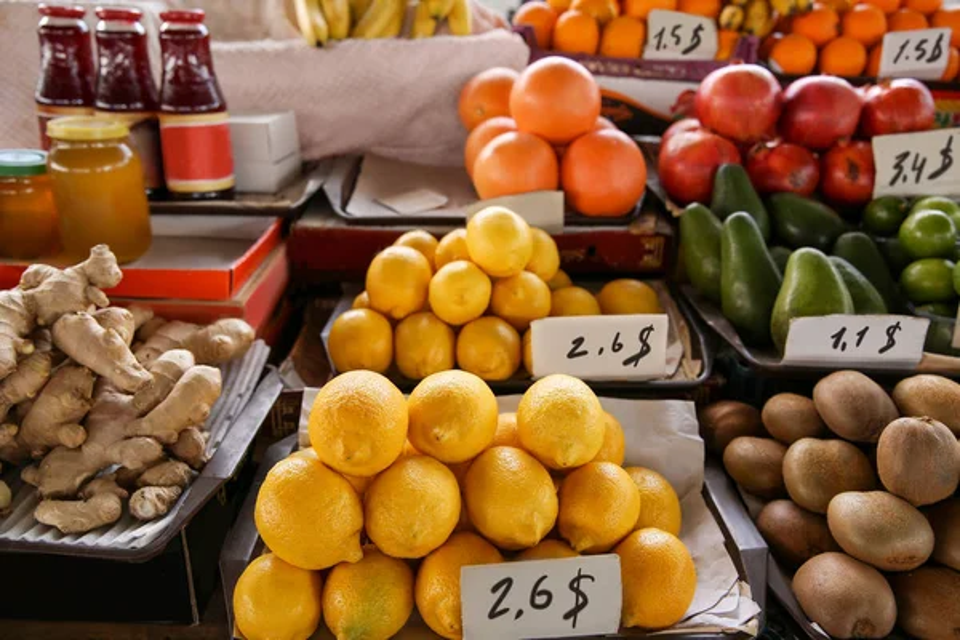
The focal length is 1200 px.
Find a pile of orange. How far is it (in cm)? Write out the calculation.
Location: (549, 138)
Edge pixels: (461, 92), (644, 189)
Span in the image = sqrt((644 - 461)^2 + (189 - 92)^2) = 207 px
Actual span: about 21.4 cm
Distance = focal length * actual span / span in the image = 1200 * 21.4 / 207 = 124.1 cm
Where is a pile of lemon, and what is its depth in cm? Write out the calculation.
Location: (469, 300)
Edge pixels: (332, 328), (645, 284)
Span in the image = sqrt((645 - 332)^2 + (328 - 284)^2) = 316 px
Actual span: about 28.2 cm
Distance = focal length * actual span / span in the image = 1200 * 28.2 / 316 = 107.1 cm
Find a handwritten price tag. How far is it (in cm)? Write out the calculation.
Location: (856, 341)
Edge pixels: (788, 343), (925, 338)
Span in the image = sqrt((925 - 788)^2 + (343 - 338)^2) = 137 px
Actual span: about 12.1 cm
Distance = focal length * actual span / span in the image = 1200 * 12.1 / 137 = 106.0 cm
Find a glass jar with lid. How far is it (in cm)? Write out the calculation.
Location: (98, 188)
Edge pixels: (77, 117), (120, 261)
Span in the image = sqrt((120 - 77)^2 + (261 - 117)^2) = 150 px
Actual span: about 13.8 cm
Distance = focal length * actual span / span in the image = 1200 * 13.8 / 150 = 110.4 cm
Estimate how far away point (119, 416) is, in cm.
92.9
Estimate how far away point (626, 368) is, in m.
1.059
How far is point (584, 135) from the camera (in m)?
1.254
